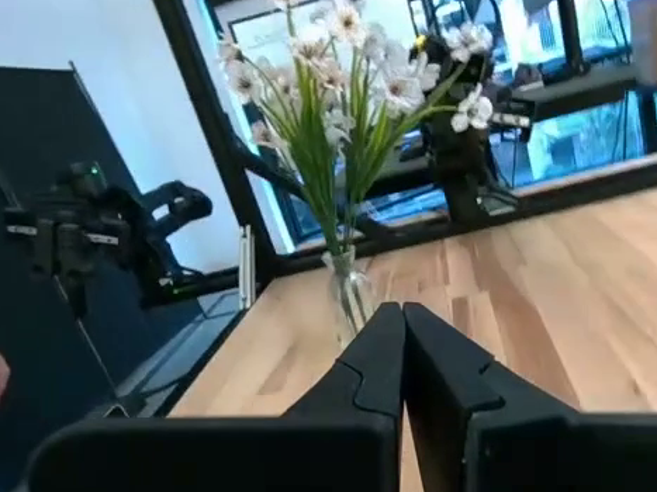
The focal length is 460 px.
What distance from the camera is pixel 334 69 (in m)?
0.346

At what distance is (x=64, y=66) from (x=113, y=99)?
1.142ft

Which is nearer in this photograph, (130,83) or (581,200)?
(581,200)

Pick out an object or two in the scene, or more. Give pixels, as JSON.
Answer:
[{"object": "clear vase", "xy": [348, 294]}]

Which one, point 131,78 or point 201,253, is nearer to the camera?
point 131,78

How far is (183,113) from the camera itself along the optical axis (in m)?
3.492

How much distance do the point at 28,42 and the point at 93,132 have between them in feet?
1.953

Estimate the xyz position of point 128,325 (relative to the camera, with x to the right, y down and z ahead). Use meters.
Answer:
(-1.117, 0.448, 2.655)

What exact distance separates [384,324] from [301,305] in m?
0.589

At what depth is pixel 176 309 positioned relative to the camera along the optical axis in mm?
3057

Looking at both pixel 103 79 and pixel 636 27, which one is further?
pixel 103 79

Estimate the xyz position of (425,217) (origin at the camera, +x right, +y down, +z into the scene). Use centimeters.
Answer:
(17.6, -5.2, 81.0)

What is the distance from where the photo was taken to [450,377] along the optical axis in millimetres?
68

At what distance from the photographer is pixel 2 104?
222.1cm

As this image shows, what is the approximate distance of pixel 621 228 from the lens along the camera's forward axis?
56.6 centimetres

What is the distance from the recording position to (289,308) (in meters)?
0.677

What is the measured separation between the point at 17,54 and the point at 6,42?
0.066 meters

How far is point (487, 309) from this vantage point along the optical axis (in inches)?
19.19
